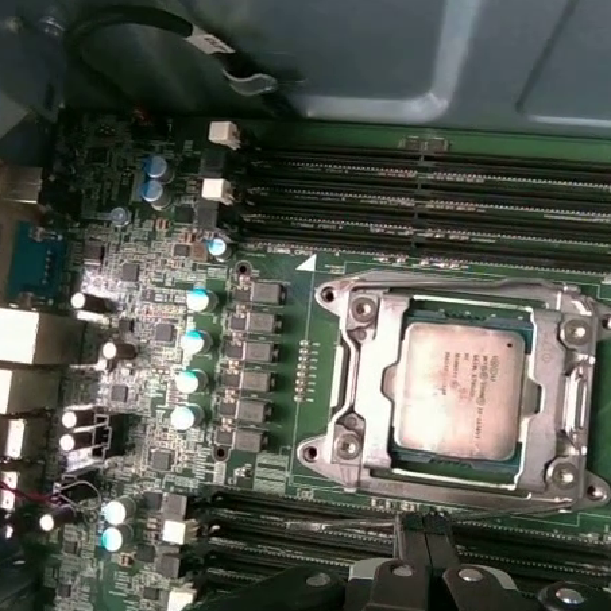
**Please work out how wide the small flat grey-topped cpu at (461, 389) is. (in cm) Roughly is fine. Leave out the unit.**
4

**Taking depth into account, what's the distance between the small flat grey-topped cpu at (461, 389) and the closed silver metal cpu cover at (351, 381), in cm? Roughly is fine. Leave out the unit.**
4

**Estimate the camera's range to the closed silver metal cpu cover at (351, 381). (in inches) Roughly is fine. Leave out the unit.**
7

